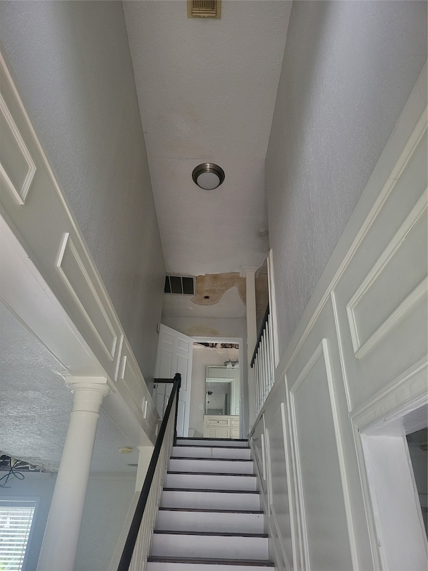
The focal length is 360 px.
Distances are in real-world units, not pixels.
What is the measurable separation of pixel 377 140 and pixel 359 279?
1.63 feet

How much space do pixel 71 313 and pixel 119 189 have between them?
1.40 m

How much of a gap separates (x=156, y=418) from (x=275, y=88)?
3.92 m

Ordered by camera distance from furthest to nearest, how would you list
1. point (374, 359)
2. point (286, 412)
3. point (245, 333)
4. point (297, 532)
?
point (245, 333) → point (286, 412) → point (297, 532) → point (374, 359)

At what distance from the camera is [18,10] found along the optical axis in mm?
1343

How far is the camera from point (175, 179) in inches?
170

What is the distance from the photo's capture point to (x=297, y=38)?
2725 mm

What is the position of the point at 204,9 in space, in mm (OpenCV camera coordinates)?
(-76, -2155, 2816)

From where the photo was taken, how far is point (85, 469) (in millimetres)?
2154

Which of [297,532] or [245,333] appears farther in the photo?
[245,333]

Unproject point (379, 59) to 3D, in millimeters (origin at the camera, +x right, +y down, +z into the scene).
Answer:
(592, -809, 1289)

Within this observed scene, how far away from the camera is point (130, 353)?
308 cm

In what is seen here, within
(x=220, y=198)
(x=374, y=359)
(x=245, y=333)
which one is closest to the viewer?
(x=374, y=359)

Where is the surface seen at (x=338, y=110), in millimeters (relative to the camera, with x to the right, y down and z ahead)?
(602, -846, 1746)

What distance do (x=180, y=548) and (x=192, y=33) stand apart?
4.30 metres

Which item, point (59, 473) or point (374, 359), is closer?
point (374, 359)

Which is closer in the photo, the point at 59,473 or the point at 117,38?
the point at 59,473

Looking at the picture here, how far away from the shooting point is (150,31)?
2980mm

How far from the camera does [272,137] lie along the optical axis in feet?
12.1

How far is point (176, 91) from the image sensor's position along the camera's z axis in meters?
3.42

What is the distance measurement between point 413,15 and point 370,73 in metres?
0.31

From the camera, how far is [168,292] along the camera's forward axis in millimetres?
6445

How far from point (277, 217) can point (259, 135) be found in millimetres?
1048
